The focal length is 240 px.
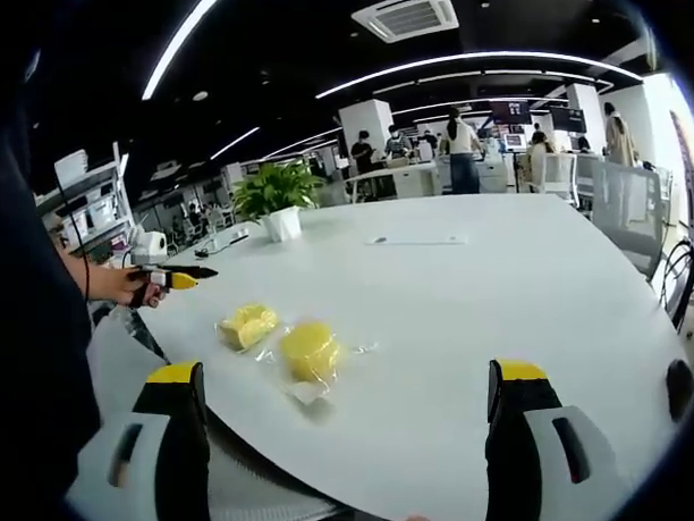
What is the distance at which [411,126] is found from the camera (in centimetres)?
527.1

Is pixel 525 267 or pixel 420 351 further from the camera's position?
pixel 525 267

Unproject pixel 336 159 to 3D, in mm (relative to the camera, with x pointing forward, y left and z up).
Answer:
(5384, 257, 2421)

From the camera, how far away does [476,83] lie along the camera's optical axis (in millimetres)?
3740

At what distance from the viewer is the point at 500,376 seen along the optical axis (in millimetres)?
77

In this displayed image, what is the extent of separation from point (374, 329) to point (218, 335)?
0.312 metres

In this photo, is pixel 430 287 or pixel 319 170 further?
pixel 319 170

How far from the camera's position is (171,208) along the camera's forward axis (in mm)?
4595

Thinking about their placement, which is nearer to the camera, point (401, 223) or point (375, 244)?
point (375, 244)

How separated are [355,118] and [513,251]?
5303 mm

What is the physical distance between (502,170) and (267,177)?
2839 millimetres

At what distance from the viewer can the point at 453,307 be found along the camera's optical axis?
1.140 feet

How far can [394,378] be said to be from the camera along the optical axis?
9.95 inches

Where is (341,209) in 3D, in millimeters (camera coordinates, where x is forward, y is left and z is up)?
(1419, 31, 307)

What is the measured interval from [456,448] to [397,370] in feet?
0.415

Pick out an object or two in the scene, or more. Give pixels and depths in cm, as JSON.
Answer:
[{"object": "rounder block", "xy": [311, 351], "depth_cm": 27.6}, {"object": "potted plant", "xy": [276, 196], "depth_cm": 87.5}, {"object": "squarish block", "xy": [248, 325], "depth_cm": 37.0}, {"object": "flat sheet", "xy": [417, 237], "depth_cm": 67.1}]

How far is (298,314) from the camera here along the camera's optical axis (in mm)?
435

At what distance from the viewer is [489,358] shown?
23.4 cm
